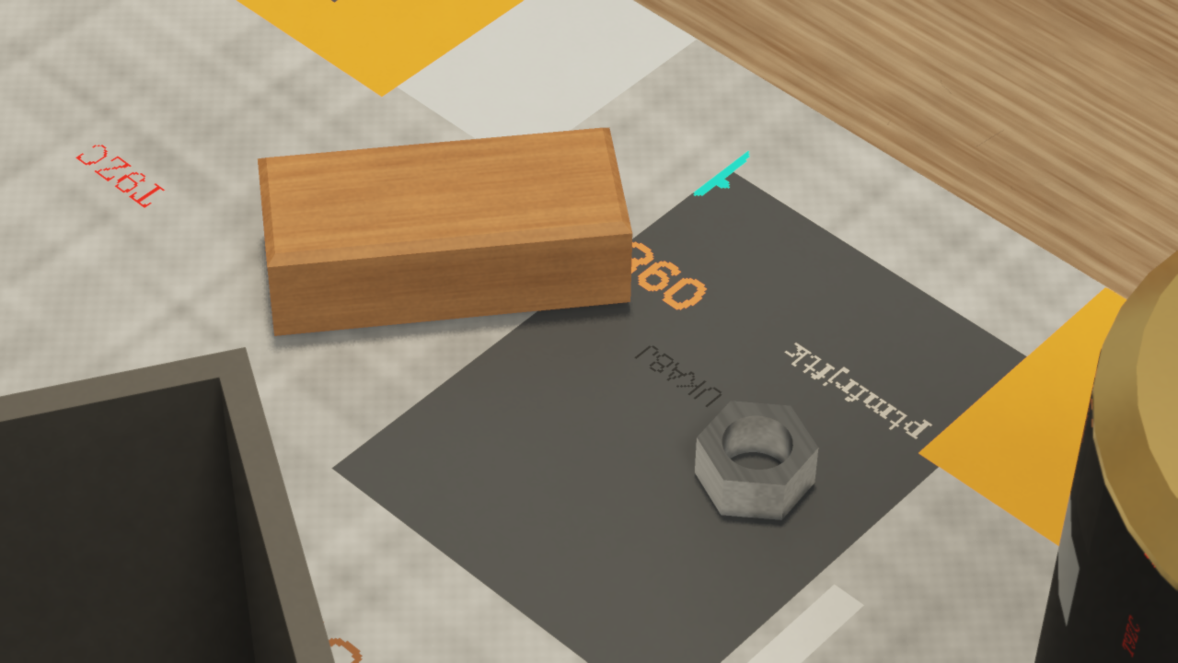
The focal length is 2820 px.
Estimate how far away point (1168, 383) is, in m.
0.299
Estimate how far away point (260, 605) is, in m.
0.355
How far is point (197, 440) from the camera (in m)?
0.353
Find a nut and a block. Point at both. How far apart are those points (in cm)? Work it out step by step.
Nut: pixel (760, 436), depth ≈ 43.4 cm
Block: pixel (444, 230), depth ≈ 44.3 cm
Difference across the image ≈ 5.9 cm
Depth difference = 44.3 − 43.4 = 0.9 cm
Total distance = √(difference across the image² + depth difference²) = √(5.9² + 0.9²) = 6.0 cm
